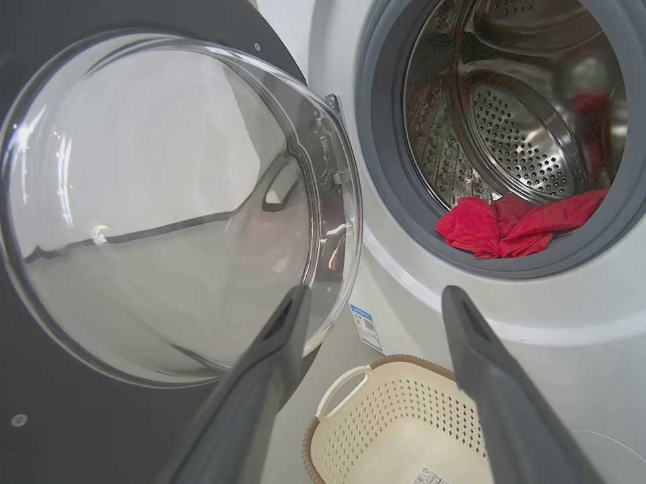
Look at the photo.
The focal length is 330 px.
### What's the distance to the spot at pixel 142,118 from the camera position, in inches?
Approximately 9.0 inches.

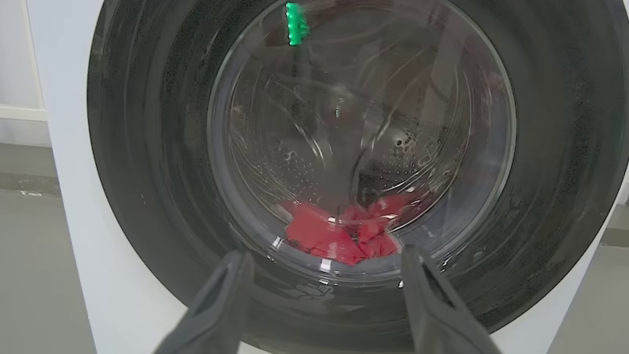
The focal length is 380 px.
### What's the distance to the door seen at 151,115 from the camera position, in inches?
Approximately 12.6 inches.

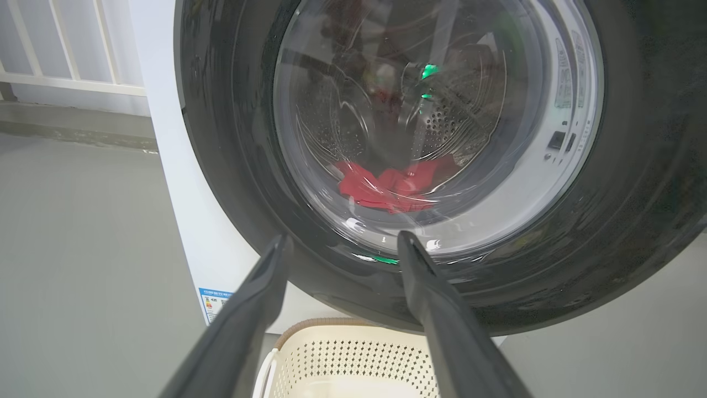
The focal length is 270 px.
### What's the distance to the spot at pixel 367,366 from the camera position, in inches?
Approximately 18.1 inches.

